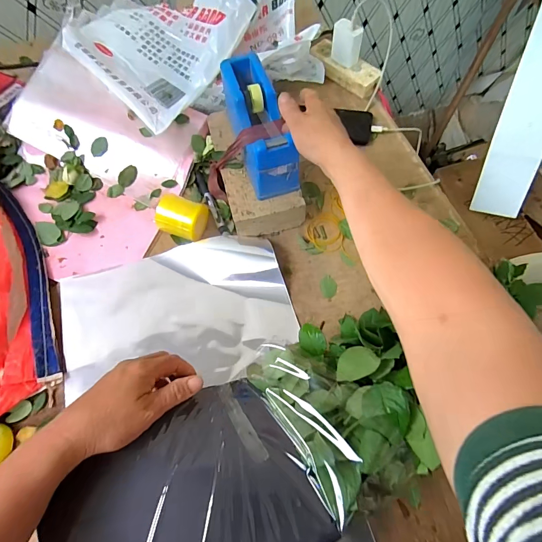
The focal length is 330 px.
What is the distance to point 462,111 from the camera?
173.6cm

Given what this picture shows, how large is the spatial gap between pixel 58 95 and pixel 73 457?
590 millimetres

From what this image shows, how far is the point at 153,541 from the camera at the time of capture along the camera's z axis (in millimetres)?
260

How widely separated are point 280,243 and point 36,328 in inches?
14.46

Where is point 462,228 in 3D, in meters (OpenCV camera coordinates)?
(0.298, -0.067, 0.522)

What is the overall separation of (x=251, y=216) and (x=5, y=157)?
1.505 ft

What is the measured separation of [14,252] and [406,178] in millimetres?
635

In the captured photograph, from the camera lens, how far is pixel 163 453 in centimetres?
29.1

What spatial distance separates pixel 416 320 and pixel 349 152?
178 millimetres

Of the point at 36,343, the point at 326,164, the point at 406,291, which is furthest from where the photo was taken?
the point at 36,343

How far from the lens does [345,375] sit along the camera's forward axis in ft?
1.115

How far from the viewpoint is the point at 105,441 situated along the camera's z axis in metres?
0.267

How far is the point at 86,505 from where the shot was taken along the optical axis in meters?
0.268

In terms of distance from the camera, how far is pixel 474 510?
6.51 inches

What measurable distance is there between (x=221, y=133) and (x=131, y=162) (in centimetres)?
16.4

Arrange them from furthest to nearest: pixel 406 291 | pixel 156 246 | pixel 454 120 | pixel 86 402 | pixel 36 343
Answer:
pixel 454 120, pixel 156 246, pixel 36 343, pixel 86 402, pixel 406 291

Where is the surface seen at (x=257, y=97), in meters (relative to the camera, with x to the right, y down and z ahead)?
(-0.019, -0.243, 0.469)

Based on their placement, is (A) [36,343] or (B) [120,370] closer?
(B) [120,370]

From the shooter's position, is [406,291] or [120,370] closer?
[406,291]

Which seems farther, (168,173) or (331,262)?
(168,173)

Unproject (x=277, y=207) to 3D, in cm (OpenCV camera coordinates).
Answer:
(0.9, -9.5, 50.2)

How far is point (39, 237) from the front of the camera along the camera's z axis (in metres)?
0.533

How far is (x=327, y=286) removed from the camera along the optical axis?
1.662ft
